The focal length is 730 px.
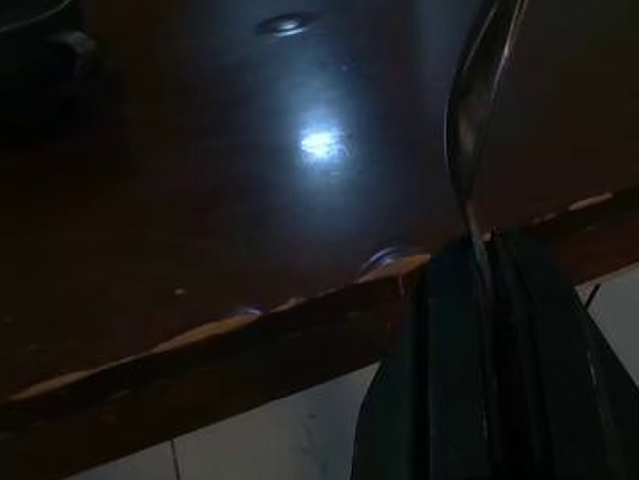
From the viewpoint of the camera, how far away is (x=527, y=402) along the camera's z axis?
2.92 inches

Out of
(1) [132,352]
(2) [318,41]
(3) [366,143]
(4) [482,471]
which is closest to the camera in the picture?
(4) [482,471]

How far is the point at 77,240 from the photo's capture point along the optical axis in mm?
353

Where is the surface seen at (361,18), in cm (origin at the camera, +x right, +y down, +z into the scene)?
(3.0, -15.8, 50.8)

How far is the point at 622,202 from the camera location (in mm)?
332

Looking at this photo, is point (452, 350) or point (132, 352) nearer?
point (452, 350)

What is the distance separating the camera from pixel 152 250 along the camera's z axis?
339 mm

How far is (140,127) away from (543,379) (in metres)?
0.38

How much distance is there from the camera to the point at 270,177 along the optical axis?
37.0 cm

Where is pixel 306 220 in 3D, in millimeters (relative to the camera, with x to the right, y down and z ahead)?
(-6, -10, 340)

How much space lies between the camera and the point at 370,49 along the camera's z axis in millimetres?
468

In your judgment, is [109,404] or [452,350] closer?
[452,350]

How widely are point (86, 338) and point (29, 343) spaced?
0.02 metres

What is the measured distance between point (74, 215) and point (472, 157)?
30.5 cm

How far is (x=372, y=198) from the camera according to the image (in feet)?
1.13

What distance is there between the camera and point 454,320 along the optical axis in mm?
83

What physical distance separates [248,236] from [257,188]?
0.121 feet

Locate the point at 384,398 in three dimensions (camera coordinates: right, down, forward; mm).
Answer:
(7, 16, 76)

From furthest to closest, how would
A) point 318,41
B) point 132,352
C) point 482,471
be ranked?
1. point 318,41
2. point 132,352
3. point 482,471

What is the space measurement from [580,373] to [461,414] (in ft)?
0.04

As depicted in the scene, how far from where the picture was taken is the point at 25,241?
358 millimetres

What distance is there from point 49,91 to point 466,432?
41.5 cm
